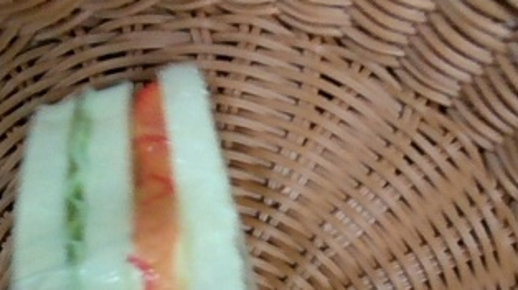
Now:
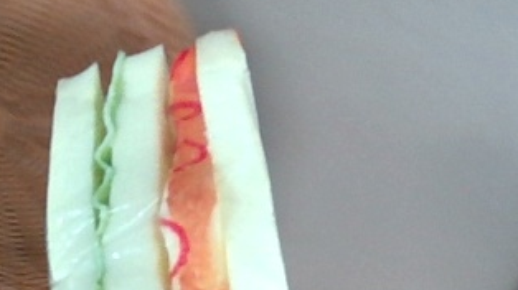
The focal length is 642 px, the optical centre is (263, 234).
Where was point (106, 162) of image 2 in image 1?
moved
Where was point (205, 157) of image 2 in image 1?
moved
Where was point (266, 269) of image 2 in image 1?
moved
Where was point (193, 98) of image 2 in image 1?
moved
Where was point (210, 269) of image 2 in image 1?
moved
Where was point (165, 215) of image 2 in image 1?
moved
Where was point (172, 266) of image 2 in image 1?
moved
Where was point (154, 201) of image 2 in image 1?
moved
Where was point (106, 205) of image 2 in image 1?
moved
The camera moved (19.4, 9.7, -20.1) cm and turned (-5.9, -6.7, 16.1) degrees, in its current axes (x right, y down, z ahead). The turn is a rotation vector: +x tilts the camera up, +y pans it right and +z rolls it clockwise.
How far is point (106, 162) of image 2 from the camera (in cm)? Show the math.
Match in image 1: it moved, so can't triangulate
Estimated depth ≈ 14.7 cm
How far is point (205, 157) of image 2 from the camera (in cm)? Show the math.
Match in image 1: it moved, so can't triangulate
Estimated depth ≈ 14.2 cm
